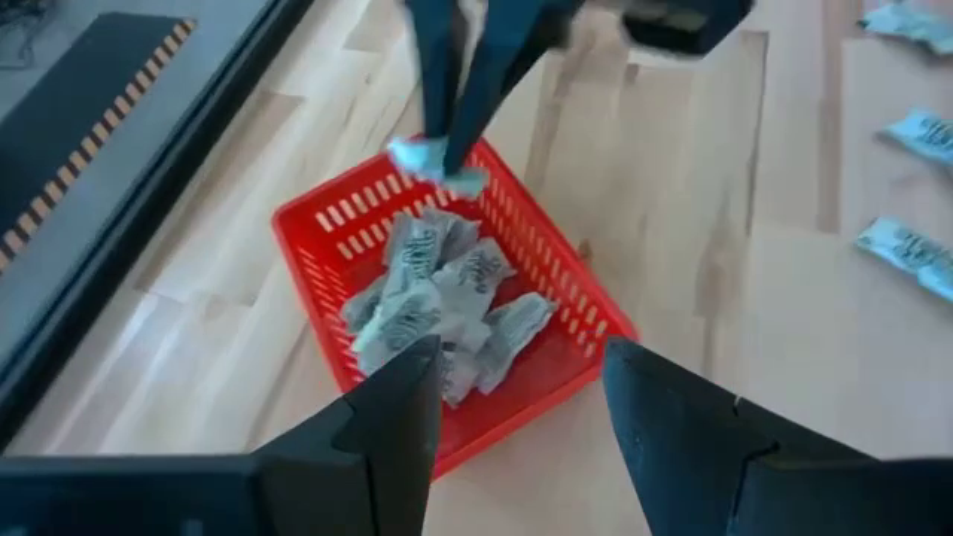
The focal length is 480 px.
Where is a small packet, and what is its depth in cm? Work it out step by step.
Pixel: (904, 247)
Edges: (904, 271), (925, 236)
Apparent size = √((925 - 904)² + (271 - 236)²) = 41 px
Real size ≈ 2.1 cm
Depth = focal length × real size / apparent size = 480 × 2.1 / 41 = 24.6 cm
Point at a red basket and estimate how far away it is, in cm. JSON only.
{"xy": [332, 224], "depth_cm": 25.7}
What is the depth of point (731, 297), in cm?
24.5
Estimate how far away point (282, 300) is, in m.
0.282
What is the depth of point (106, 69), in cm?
183.4
